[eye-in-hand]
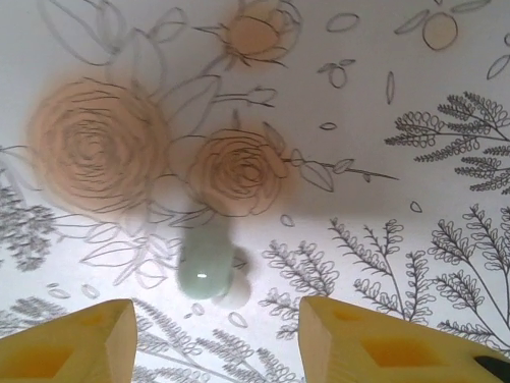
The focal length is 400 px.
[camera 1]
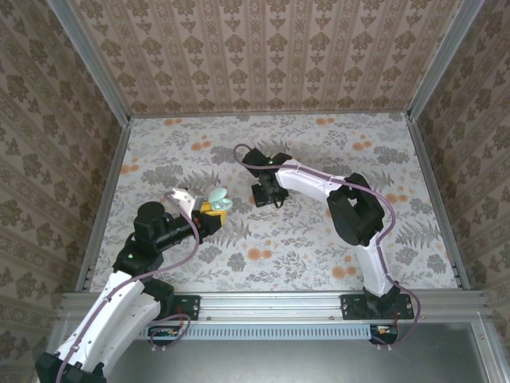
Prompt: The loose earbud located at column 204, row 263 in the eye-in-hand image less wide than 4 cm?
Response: yes

